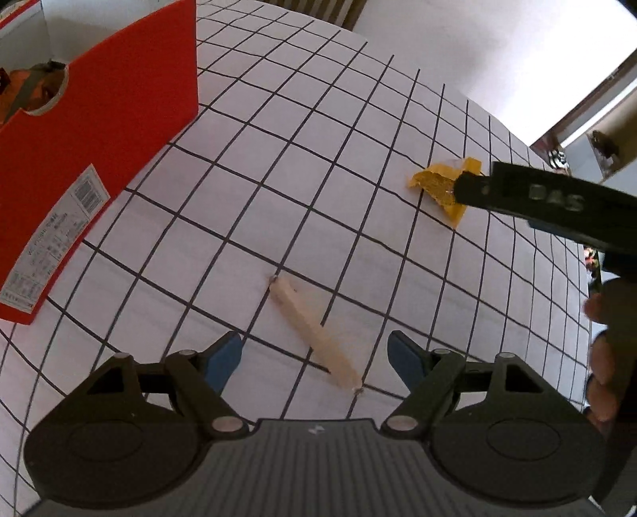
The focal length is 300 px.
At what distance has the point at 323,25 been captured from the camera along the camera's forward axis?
0.930ft

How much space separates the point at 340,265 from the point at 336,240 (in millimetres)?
17

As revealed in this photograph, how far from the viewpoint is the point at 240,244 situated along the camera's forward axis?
0.580 feet

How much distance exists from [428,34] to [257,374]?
100.8 cm

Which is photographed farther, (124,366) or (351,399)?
(351,399)

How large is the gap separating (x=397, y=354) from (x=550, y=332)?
0.741ft

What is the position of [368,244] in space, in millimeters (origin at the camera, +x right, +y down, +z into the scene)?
(36, -14, 199)

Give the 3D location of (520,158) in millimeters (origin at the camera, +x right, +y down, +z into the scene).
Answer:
(264, -137, 299)

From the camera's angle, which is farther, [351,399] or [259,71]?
[259,71]

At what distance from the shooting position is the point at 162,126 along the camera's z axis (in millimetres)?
166

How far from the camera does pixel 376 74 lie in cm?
26.8

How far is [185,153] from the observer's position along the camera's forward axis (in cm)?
18.6

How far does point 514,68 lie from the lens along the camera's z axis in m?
0.626

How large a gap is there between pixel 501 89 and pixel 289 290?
3.404 feet

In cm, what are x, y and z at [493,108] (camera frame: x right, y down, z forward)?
(62.5, -55.0, 80.2)

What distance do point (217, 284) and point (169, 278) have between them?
0.029 metres

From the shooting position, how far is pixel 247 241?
0.179 meters

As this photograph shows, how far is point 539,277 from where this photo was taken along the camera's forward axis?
0.792 feet

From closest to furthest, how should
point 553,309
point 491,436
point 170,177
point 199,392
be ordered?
point 491,436, point 199,392, point 170,177, point 553,309

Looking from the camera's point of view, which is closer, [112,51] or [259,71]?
[112,51]

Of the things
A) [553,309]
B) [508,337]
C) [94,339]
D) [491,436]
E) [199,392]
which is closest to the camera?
[491,436]

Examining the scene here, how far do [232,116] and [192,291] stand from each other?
5.42 inches

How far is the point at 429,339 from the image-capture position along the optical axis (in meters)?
0.189
